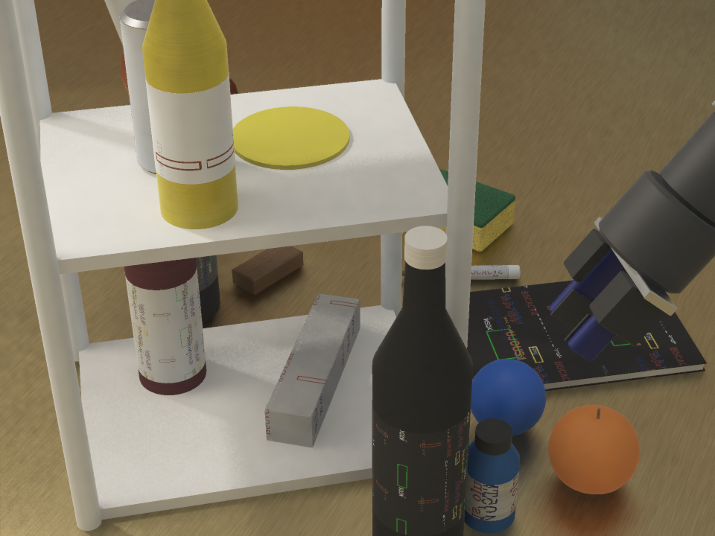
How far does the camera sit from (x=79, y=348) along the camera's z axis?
1.275 meters

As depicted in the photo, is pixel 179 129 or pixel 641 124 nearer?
pixel 179 129

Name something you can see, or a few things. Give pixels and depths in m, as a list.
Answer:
- box (313, 371): 1.192 m
- coaster (290, 138): 1.091 m

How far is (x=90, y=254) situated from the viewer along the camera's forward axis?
961 mm

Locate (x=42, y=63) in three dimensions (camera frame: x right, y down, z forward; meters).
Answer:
(-0.266, -0.173, 1.106)

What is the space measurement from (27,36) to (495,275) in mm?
552

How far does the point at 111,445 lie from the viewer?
116.7cm

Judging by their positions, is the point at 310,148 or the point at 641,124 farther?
the point at 641,124

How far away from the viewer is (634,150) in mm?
1611

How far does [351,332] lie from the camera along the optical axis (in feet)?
4.148

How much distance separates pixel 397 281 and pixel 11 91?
538 millimetres

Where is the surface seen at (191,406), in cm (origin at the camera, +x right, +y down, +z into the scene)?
(-15.3, 12.8, 121.0)

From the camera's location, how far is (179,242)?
973 millimetres

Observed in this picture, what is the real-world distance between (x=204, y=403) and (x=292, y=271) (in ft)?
0.777

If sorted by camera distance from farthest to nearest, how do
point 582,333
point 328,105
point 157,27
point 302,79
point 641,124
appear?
point 302,79 → point 641,124 → point 328,105 → point 157,27 → point 582,333

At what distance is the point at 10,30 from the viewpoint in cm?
84.0

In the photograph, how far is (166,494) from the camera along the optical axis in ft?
3.664

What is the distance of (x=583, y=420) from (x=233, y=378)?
0.339 m
